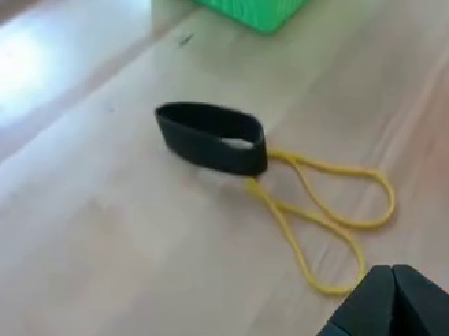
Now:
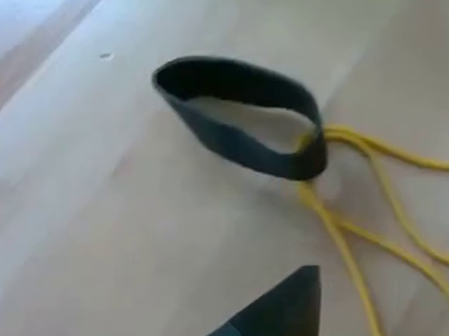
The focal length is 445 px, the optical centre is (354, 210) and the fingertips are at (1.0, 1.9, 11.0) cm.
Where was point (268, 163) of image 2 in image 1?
[230, 161]
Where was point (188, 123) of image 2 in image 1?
[171, 146]
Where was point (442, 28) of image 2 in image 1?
[339, 95]
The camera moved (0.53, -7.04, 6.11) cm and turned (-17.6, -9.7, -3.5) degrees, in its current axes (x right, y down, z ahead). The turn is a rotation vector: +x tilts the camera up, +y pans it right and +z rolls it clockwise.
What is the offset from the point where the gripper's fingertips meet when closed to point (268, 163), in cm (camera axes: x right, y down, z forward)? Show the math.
Match in image 1: (230, 161)
Lens distortion: small
With the camera's turn undone = (230, 161) rotated by (17.6, 9.7, 3.5) degrees = (309, 11)
Parallax in y = 11 − 163 = -152 px
Pixels from centre = 11 − 210 = -199 px
Depth = (focal length × move down − pixels from centre × move ahead) ÷ parallax = (445 × (-7.04) − (-199) × 6.11) ÷ (-152) = (-3132.8 − (-1215.89)) ÷ (-152) = -1916.91 ÷ (-152) = 12.6 cm
Right of the camera = (x − centre x) × depth ÷ focal length = (268 − 354) × 12.6 ÷ 445 = -2.4 cm
Down from the camera = (y − centre y) × depth ÷ focal length = (163 − 210) × 12.6 ÷ 445 = -1.3 cm
From the fingertips = (right, down, depth) − fingertips = (-2.4, -1.3, 12.6) − (1.0, 1.9, 11.0) = (-3.4, -3.2, 1.6) cm
Between the fingers? no
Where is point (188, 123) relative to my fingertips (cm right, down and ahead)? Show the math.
Match in image 1: (171, 146)
Lens distortion: small
With the camera's turn undone = (171, 146) rotated by (17.6, 9.7, 3.5) degrees = (250, -7)
Parallax in y = -7 − 123 = -130 px
Pixels from centre = -7 − 210 = -217 px
Depth = (focal length × move down − pixels from centre × move ahead) ÷ parallax = (445 × (-7.04) − (-217) × 6.11) ÷ (-130) = (-3132.8 − (-1325.87)) ÷ (-130) = -1806.93 ÷ (-130) = 13.9 cm
Right of the camera = (x − centre x) × depth ÷ focal length = (188 − 354) × 13.9 ÷ 445 = -5.2 cm
Down from the camera = (y − centre y) × depth ÷ focal length = (123 − 210) × 13.9 ÷ 445 = -2.7 cm
From the fingertips = (right, down, depth) − fingertips = (-5.2, -2.7, 13.9) − (1.0, 1.9, 11.0) = (-6.2, -4.6, 2.9) cm
Between the fingers? no
